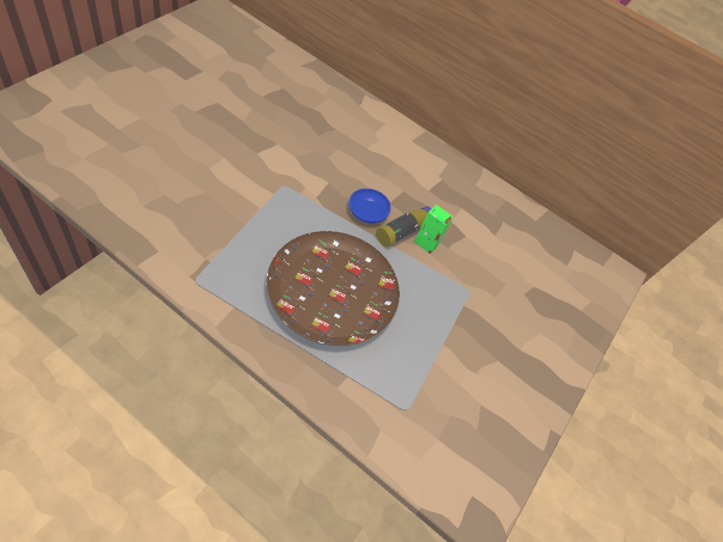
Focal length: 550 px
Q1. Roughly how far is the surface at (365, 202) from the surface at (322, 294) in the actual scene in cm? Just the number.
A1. 26

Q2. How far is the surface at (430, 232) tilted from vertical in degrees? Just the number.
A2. 0

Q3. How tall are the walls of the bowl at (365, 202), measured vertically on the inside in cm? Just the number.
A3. 2

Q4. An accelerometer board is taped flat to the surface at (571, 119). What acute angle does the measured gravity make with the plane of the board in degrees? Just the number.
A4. 0

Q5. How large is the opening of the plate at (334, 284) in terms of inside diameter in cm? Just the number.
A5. 25

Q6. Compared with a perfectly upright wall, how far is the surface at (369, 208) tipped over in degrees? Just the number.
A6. 90

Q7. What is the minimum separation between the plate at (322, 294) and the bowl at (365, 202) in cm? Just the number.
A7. 5

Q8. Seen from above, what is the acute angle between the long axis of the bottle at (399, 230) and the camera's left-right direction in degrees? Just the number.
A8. 39

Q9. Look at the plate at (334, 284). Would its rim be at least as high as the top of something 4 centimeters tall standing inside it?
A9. nope

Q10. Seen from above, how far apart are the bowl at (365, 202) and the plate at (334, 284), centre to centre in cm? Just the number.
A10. 22

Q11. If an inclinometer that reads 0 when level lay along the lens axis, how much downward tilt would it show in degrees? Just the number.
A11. 54

